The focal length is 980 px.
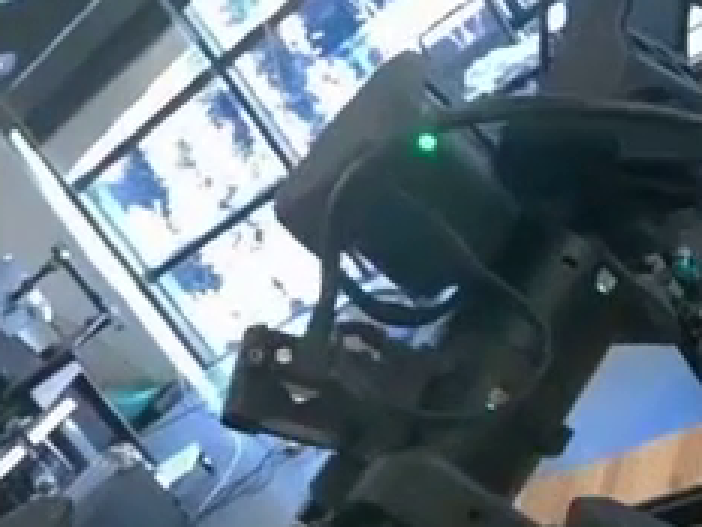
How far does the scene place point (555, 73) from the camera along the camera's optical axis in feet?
1.358

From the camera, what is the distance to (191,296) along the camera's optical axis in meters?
5.465

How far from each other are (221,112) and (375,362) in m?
4.929

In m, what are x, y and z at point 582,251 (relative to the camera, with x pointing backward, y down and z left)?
(-0.350, -0.003, -0.079)

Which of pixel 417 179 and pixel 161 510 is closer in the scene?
pixel 417 179

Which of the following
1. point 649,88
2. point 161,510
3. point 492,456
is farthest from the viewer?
point 161,510

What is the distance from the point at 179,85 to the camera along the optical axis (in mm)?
5155

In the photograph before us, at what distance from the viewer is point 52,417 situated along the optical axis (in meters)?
3.933

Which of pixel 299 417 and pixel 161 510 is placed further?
pixel 161 510

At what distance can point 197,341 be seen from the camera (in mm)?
5391

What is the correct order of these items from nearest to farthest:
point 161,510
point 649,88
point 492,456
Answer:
point 492,456
point 649,88
point 161,510

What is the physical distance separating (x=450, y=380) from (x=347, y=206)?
0.221ft

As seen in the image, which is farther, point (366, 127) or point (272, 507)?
point (272, 507)

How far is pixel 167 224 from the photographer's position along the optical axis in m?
5.392

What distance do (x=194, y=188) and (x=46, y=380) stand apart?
1.563m

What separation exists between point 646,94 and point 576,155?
0.056 metres

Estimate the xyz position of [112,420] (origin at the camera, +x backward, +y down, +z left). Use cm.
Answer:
(-425.3, 70.1, 107.1)

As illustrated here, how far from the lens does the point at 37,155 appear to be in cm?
529.0

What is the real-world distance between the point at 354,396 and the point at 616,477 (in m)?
0.550

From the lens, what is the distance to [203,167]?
523.8 cm

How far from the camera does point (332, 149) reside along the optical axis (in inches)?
13.30

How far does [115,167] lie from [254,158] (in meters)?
0.815

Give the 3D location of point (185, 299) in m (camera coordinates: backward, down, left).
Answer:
(-5.452, 0.207, 0.942)
